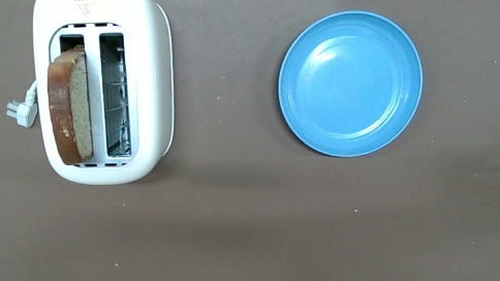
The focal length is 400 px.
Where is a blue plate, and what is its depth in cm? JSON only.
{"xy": [349, 89], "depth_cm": 56.5}
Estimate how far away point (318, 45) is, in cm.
55.2
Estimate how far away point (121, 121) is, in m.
0.482
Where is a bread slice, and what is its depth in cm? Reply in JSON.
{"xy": [67, 71], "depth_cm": 35.5}
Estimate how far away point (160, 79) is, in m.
0.440
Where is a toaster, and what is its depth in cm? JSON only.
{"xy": [101, 12], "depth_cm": 40.3}
